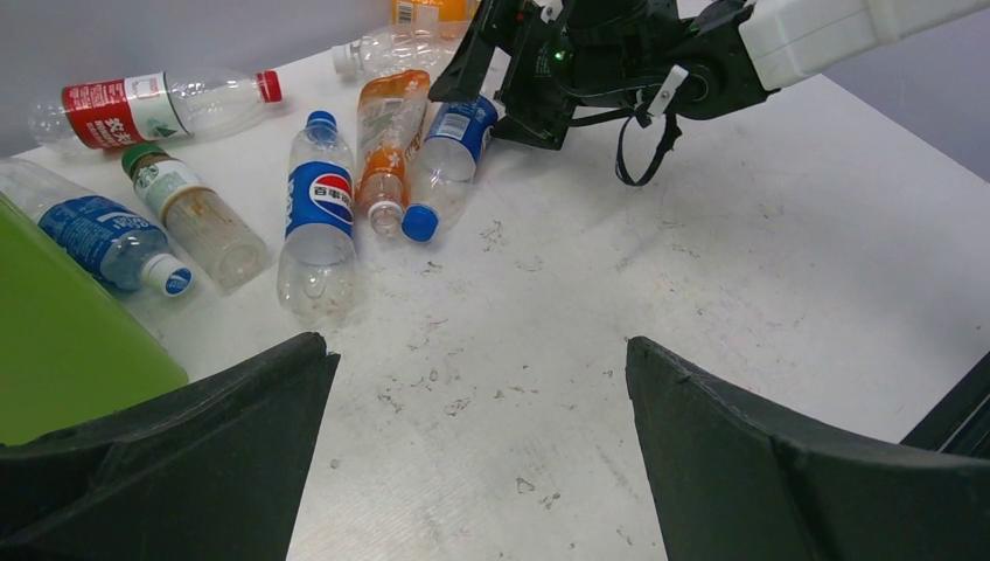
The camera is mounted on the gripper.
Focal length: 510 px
Tool tip moves 10 centimetres along its heading. Still short of the blue cap located at (420, 221) afterwards?
1. No
2. Yes
2
Tool tip moves 40 centimetres along its heading. Still short of the bottle located at (107, 239) afterwards?
1. No
2. Yes
1
Work out how far left or right the blue cap located at (420, 221) is from the claw.
1. 6.1 centimetres right
2. 6.1 centimetres left
2
For alignment with the bottle located at (107, 239), what lateral step should the arm take?
1. 30.3 centimetres left
2. 30.3 centimetres right
1
